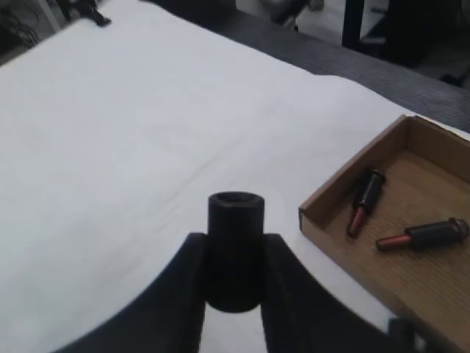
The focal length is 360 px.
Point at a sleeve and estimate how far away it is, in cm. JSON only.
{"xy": [235, 221], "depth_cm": 10.5}
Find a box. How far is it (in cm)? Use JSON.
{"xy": [344, 224], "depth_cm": 33.2}
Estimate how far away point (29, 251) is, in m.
0.36
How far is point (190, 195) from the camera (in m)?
0.38
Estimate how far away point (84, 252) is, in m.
0.35
